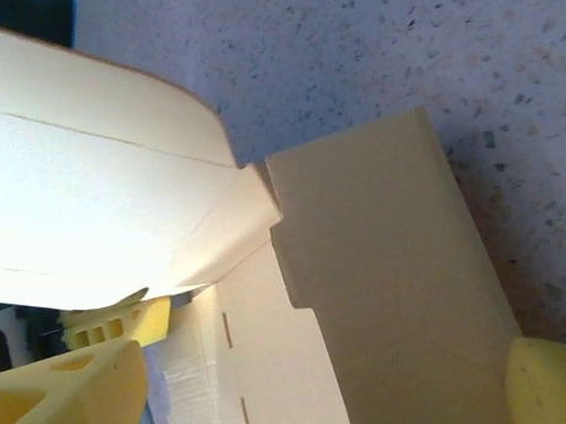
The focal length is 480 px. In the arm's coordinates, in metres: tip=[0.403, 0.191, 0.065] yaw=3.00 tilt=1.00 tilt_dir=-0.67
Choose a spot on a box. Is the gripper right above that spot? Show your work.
Box: at (343, 345)
Spot straight below the gripper: (350, 354)
Offset right in the image ≈ -0.002 m
Offset up in the image ≈ 0.001 m
Image right, in the arm's axes = (cos(yaw), sin(yaw)) = (cos(3.00), sin(3.00)) = (-0.990, 0.141)
Image up, in the arm's axes = (-sin(yaw), cos(yaw)) = (-0.141, -0.990)
Move = offset right × image right + offset up × image up = -0.002 × (-0.990, 0.141) + 0.001 × (-0.141, -0.990) = (0.002, -0.001) m
New position = tip + move = (0.403, 0.191) + (0.002, -0.001) = (0.405, 0.190) m
Distance to move = √(0.002² + (-0.001)²) = 0.002 m
Lined up (within 0.02 m)? 0.002 < 0.02, so yes
